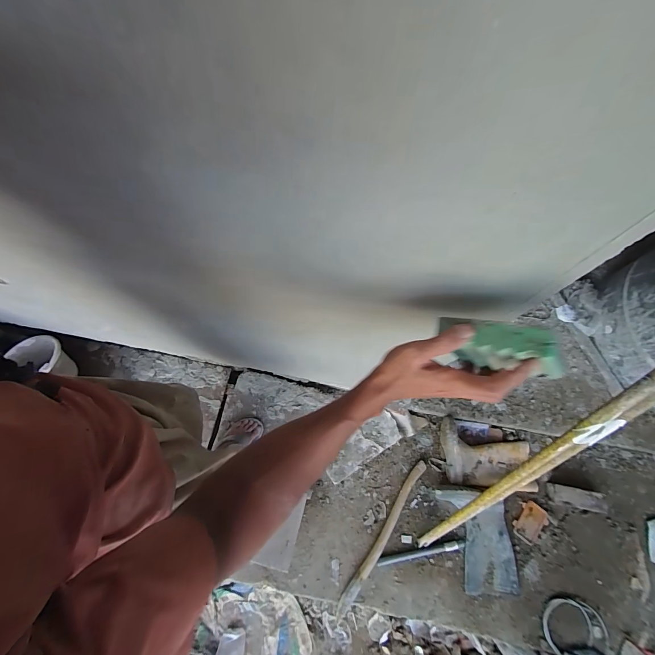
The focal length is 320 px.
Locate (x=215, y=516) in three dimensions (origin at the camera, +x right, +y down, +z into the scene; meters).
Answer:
(-0.113, 0.191, 0.320)

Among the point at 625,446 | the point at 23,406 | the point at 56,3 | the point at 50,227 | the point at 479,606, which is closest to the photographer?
the point at 56,3

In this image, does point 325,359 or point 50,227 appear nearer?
point 50,227

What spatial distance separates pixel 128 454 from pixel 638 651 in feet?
5.735

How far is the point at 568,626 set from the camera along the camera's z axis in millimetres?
1108

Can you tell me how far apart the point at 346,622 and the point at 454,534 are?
0.559 m

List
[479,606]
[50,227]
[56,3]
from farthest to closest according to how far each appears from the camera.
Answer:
[479,606] > [50,227] > [56,3]

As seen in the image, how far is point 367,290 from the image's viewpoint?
17.20 inches

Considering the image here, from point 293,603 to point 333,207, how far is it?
155.3 cm

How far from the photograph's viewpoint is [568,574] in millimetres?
1169

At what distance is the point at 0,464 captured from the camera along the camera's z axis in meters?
0.228

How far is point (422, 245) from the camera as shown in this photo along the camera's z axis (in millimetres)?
319

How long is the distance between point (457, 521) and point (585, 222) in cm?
93.4

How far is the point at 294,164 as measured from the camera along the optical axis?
0.258 metres

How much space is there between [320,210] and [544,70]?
18.1 centimetres

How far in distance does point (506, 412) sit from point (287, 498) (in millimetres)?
1257

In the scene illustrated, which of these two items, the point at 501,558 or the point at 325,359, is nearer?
the point at 325,359

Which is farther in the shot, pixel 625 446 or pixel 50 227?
pixel 625 446

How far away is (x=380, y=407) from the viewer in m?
0.382

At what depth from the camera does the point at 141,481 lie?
1.462ft

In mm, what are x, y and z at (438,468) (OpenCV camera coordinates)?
(447, 571, 1281)

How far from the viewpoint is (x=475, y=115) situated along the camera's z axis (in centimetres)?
20.1

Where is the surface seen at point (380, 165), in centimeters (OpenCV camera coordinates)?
(4.1, -12.6, 24.6)
